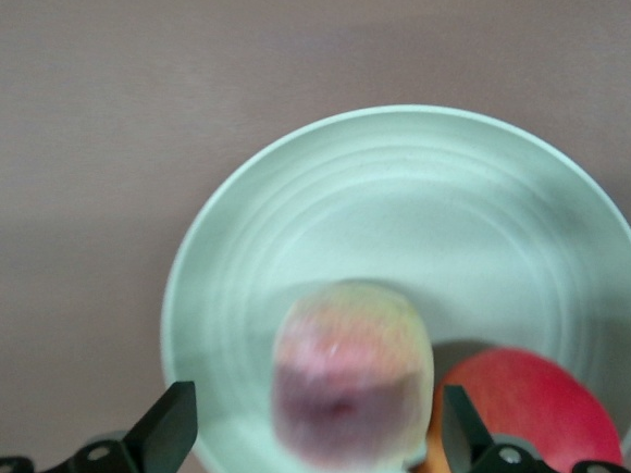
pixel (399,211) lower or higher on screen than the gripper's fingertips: higher
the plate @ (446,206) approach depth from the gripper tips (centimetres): 4.7
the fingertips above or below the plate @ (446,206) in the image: below
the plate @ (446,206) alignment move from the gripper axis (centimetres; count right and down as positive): [5.7, -7.2]
